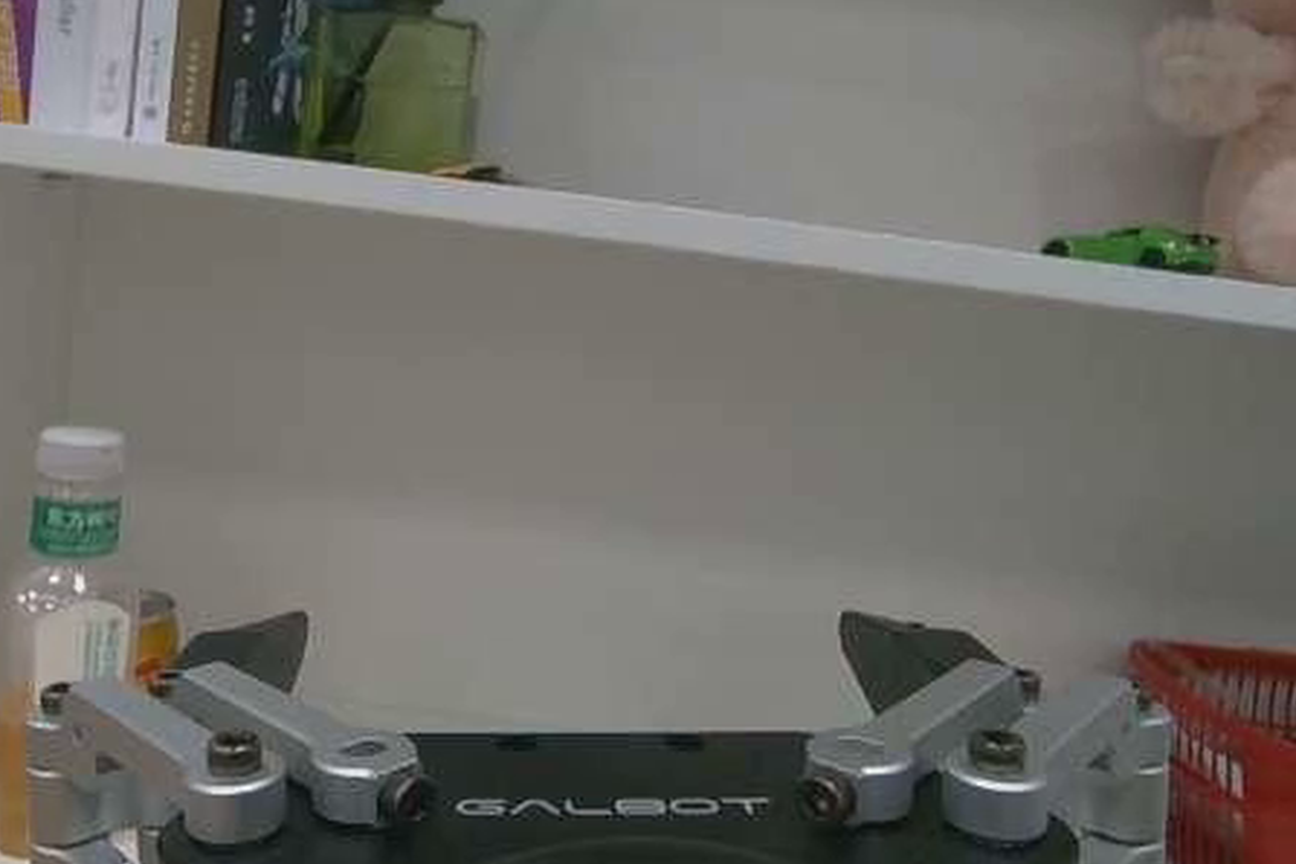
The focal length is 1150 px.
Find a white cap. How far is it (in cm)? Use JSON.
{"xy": [71, 456], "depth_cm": 54.0}
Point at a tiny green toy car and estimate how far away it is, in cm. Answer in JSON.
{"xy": [1155, 247], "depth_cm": 55.0}
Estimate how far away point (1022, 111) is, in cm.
73.1
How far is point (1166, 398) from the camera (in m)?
0.748
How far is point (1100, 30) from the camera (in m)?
0.724
